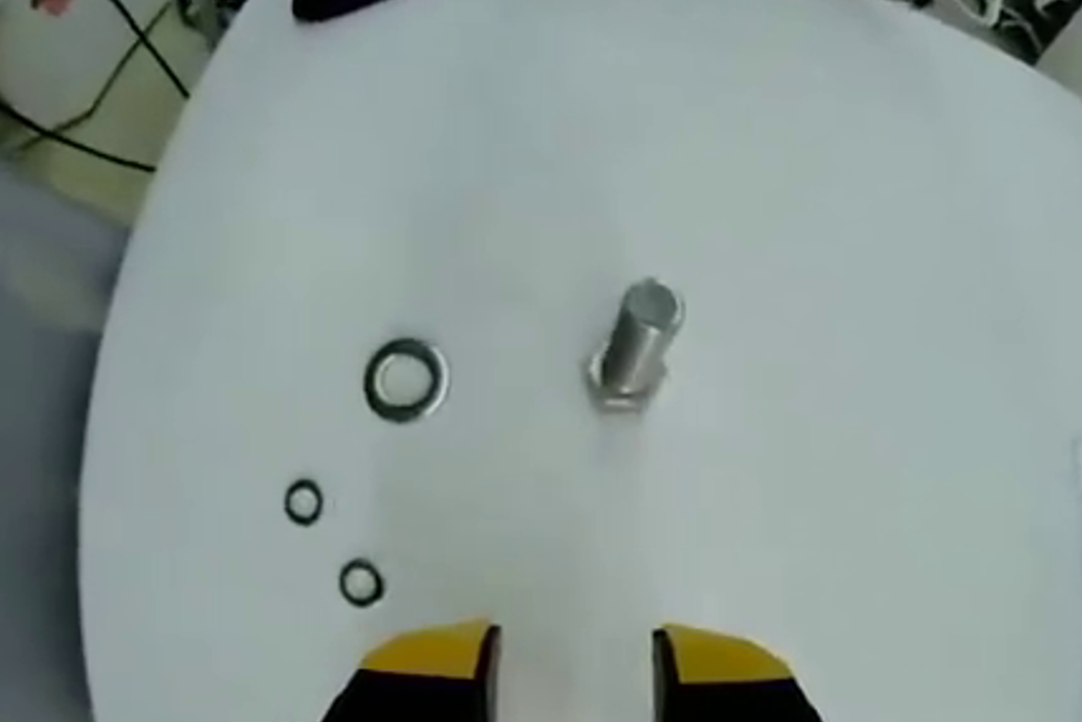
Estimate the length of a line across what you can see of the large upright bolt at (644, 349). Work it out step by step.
Actual span ~ 2.0 cm
Opposite edges: (608, 331), (664, 359)
Apparent span = sqrt((664 - 608)**2 + (359 - 331)**2) = 63 px
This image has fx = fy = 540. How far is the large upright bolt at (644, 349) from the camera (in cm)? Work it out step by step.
Depth = focal length * actual span / apparent span = 540 * 2.0 / 63 = 17.1 cm
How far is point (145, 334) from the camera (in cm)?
21.4
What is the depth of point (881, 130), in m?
0.276
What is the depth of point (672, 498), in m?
0.203
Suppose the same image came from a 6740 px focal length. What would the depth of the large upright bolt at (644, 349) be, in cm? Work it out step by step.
Depth = focal length * actual span / apparent span = 6740 * 2.0 / 63 = 214.0 cm
